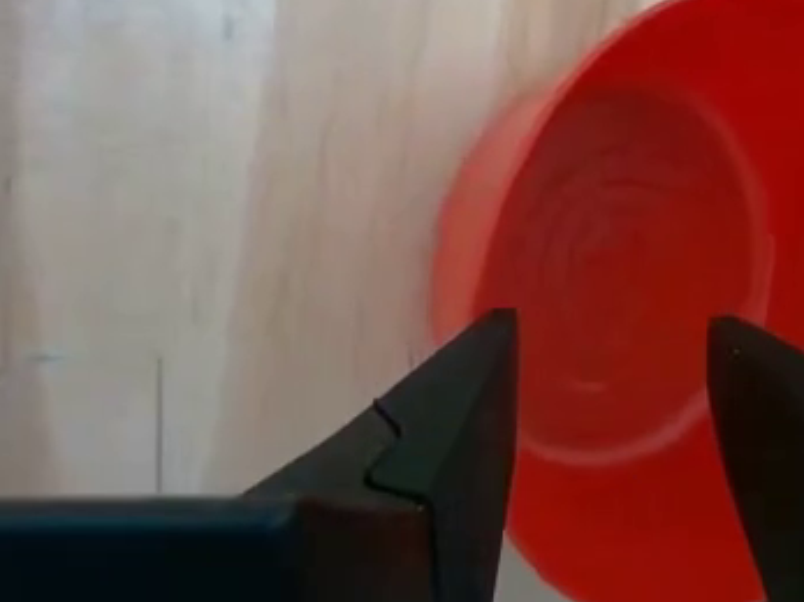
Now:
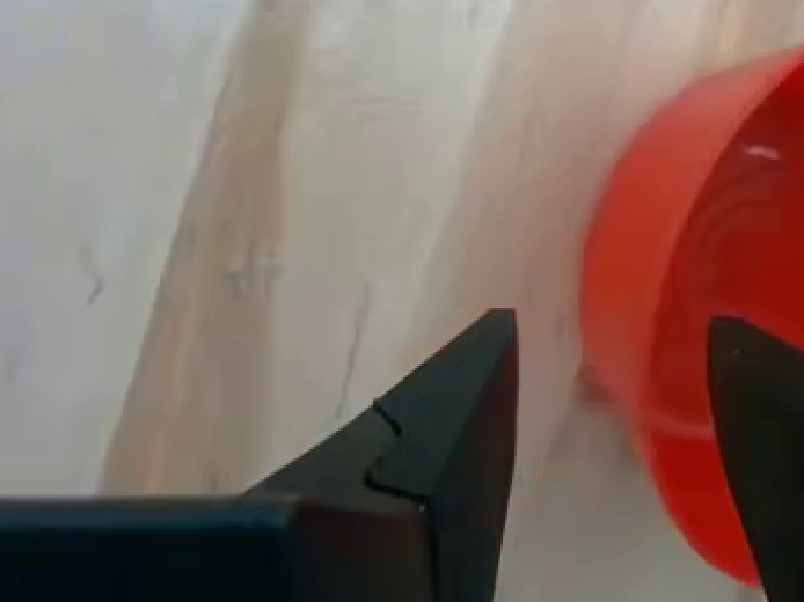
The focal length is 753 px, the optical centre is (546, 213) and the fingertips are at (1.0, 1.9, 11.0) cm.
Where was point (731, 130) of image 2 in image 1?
[563, 126]
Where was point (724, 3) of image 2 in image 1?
out of view
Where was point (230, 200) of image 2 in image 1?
out of view
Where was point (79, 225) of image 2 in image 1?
out of view
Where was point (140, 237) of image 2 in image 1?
out of view
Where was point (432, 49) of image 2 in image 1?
[183, 78]
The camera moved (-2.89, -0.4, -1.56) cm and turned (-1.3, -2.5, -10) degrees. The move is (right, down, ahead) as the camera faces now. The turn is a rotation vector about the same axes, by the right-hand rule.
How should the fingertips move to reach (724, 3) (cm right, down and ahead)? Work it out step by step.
Same point in image 1: out of view, so can't triangulate
Estimated depth ≈ 17.5 cm
Right of the camera = (x − centre x) × depth ÷ focal length = (724 − 546) × 17.5 ÷ 753 = 4.1 cm
Down from the camera = (y − centre y) × depth ÷ focal length = (3 − 213) × 17.5 ÷ 753 = -4.9 cm
From the fingertips = (right, down, depth) − fingertips = (4.1, -4.9, 17.5) − (1.0, 1.9, 11.0) = (3.1, -6.8, 6.5) cm
Between the fingers? no
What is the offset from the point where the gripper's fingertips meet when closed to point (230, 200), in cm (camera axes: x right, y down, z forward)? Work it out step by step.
Same point in image 1: out of view, so can't triangulate
Estimated depth ≈ 13.3 cm
Right of the camera = (x − centre x) × depth ÷ focal length = (230 − 546) × 13.3 ÷ 753 = -5.6 cm
Down from the camera = (y − centre y) × depth ÷ focal length = (200 − 213) × 13.3 ÷ 753 = -0.2 cm
From the fingertips = (right, down, depth) − fingertips = (-5.6, -0.2, 13.3) − (1.0, 1.9, 11.0) = (-6.6, -2.1, 2.3) cm
Between the fingers? no
